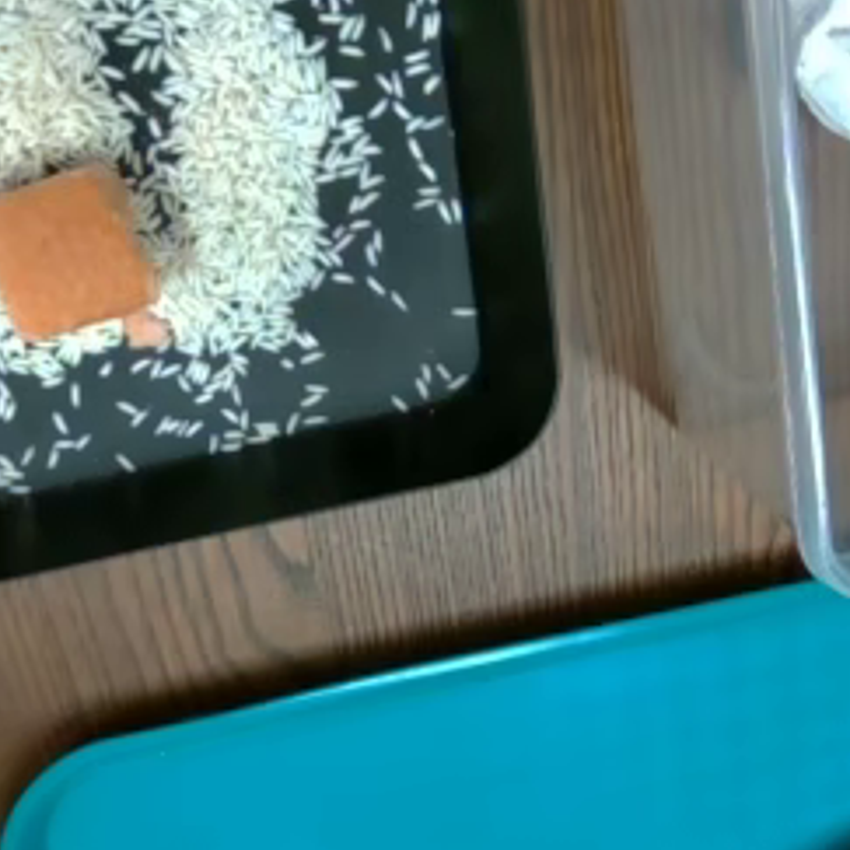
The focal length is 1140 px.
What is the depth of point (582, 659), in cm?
36.8
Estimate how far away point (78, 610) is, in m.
0.347
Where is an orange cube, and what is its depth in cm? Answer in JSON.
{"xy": [75, 278], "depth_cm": 28.4}
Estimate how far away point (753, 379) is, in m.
0.273
